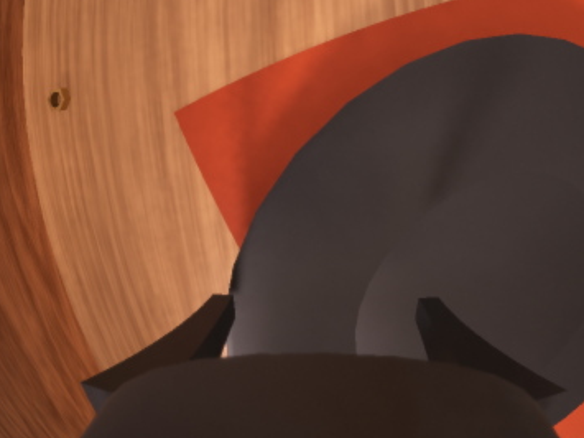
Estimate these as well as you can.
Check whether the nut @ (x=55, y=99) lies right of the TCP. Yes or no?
No
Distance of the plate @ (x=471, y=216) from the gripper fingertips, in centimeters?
6.9 cm
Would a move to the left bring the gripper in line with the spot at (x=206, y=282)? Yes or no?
Yes
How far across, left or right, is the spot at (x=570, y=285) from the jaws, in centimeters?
Right 13.1 cm
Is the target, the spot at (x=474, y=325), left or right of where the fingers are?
Right
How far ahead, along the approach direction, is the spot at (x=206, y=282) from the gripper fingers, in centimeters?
2.7 cm
